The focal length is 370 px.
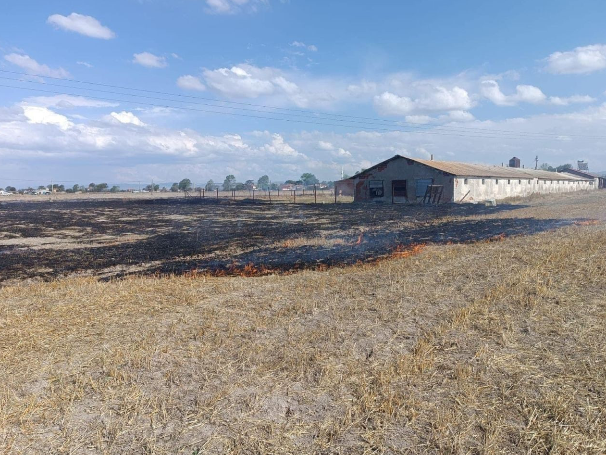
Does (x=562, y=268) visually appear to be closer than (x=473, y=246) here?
Yes

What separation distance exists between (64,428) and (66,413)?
0.67ft

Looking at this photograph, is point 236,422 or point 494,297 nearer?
point 236,422

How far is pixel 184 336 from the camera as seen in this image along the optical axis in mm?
4782

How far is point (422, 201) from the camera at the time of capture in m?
34.6

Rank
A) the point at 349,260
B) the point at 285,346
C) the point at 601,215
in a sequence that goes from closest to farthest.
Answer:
1. the point at 285,346
2. the point at 349,260
3. the point at 601,215

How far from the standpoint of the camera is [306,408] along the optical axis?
3347mm

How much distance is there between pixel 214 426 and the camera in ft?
10.1

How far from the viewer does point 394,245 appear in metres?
12.7

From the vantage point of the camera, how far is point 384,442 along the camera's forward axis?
9.64ft

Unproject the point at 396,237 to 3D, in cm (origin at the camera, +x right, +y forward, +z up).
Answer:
(358, 1434, -40)

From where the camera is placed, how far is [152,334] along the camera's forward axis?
4.82 m

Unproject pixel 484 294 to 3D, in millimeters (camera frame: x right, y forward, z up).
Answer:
(3050, 6266, -1127)

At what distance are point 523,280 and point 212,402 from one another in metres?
6.01

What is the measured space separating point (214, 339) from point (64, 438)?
1.94 metres

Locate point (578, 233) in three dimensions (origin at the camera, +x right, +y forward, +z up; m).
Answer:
(8.78, 11.87, -0.21)

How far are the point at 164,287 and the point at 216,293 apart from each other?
1140mm

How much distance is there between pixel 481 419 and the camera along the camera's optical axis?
3.17 metres

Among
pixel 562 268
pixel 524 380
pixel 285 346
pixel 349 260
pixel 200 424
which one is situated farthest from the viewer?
pixel 349 260

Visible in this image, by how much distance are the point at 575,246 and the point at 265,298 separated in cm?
830

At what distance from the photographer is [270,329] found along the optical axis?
5.05 m

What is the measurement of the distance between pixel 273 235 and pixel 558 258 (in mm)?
10308

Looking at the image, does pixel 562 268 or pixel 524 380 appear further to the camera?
pixel 562 268
